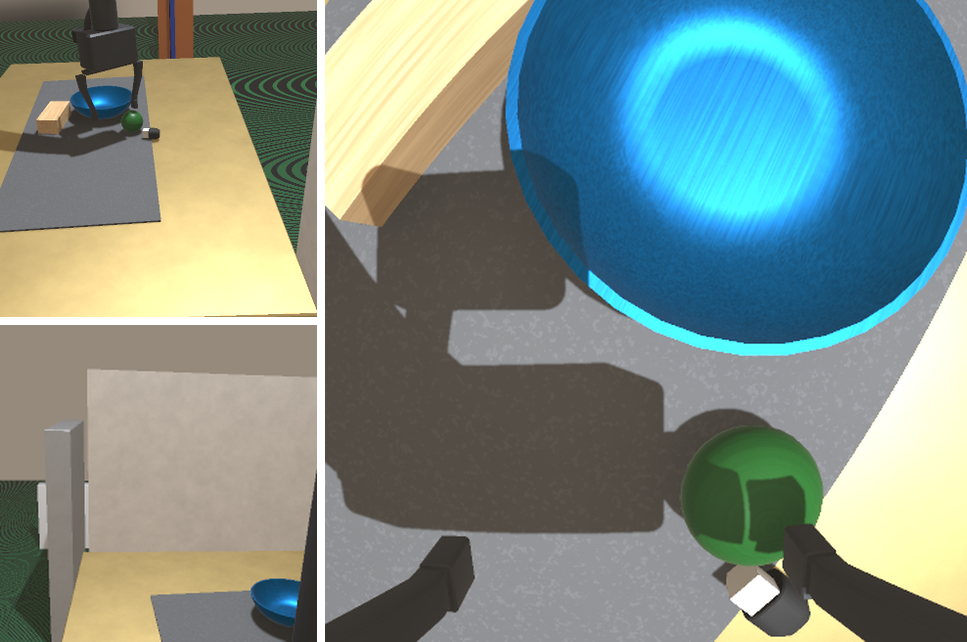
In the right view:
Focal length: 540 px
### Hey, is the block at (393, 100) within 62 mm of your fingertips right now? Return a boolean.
false

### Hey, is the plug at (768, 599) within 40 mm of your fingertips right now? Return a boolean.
false

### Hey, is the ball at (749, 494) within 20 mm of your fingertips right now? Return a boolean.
false

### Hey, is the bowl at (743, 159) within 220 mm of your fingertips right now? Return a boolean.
true

